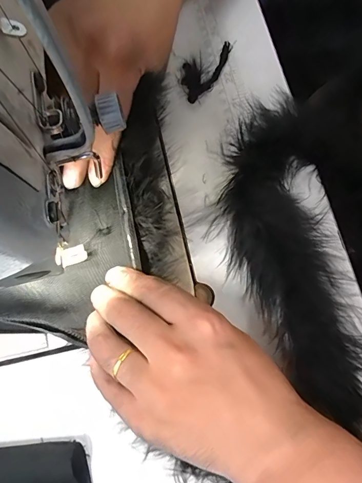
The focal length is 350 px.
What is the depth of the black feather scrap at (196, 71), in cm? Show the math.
Endpoints: (181, 86), (231, 45)
Real size ≈ 5.7 cm
Size in the image = √((231 − 181)² + (86 − 45)²) = 65 px
Depth = focal length × real size ÷ size in the image = 350 × 5.7 ÷ 65 = 30.7 cm
